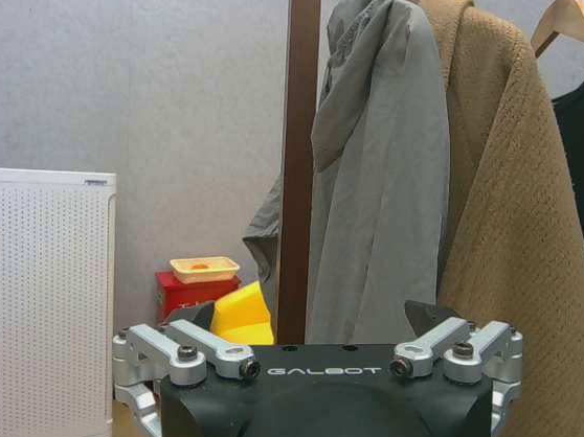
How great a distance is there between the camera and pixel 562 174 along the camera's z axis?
30.1cm

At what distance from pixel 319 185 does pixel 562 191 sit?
262 mm

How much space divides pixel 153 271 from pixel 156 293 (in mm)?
104

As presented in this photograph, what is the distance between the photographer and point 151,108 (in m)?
1.817

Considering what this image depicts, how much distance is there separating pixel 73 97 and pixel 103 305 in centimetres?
86.5

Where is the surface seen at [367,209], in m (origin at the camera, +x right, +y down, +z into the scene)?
(0.067, -0.008, 0.365)

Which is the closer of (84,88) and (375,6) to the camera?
(375,6)

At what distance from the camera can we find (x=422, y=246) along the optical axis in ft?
0.910

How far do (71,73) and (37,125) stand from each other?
25.1 centimetres

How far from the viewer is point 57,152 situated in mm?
1677

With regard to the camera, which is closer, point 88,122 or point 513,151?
point 513,151

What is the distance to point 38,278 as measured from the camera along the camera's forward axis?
1.305 metres

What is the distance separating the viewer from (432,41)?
0.987 feet

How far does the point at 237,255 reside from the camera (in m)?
2.111

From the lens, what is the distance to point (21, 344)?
1.307 metres

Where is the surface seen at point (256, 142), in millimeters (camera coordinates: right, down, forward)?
(-176, -382, 2085)

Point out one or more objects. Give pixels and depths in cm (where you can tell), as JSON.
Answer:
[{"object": "tan coat", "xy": [517, 230], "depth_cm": 30.6}, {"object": "grey jacket", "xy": [381, 158]}]

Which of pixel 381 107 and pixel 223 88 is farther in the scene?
pixel 223 88
